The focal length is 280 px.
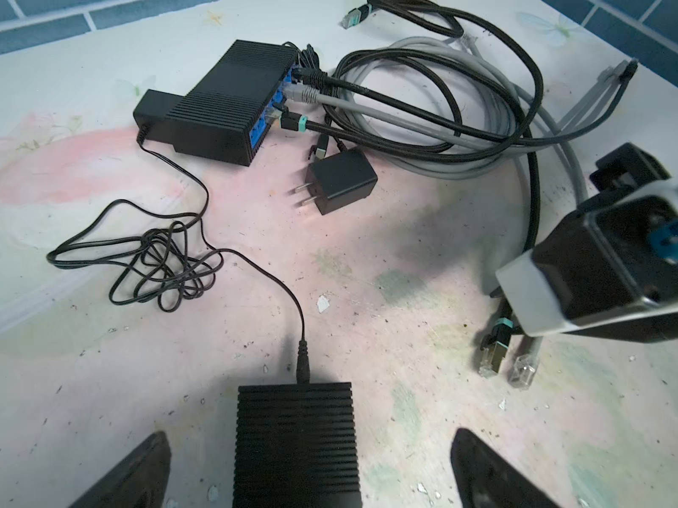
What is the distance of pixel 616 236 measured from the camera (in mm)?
113

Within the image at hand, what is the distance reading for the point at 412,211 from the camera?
268 millimetres

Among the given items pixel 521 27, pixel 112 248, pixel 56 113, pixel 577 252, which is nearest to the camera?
pixel 577 252

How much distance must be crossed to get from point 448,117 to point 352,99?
114mm

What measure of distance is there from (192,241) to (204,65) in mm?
217

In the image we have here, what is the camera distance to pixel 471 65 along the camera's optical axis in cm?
35.4

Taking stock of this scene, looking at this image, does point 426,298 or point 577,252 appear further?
point 426,298

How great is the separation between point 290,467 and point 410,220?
0.199 meters

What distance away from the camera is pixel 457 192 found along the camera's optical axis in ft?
0.941

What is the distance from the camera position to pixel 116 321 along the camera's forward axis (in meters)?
0.181

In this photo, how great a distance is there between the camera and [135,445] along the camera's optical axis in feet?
0.495

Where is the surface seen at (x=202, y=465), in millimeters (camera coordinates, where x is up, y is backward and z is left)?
(-118, -153, 81)

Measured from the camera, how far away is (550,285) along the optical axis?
115 mm

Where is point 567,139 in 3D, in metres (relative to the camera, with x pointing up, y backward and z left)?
(0.104, -0.321, -0.224)

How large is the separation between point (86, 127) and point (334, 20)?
0.322m

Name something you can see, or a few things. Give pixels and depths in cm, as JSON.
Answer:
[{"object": "ribbed switch", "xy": [293, 443], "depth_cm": 14.5}]

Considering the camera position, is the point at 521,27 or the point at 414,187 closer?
the point at 414,187

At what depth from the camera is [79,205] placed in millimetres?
218
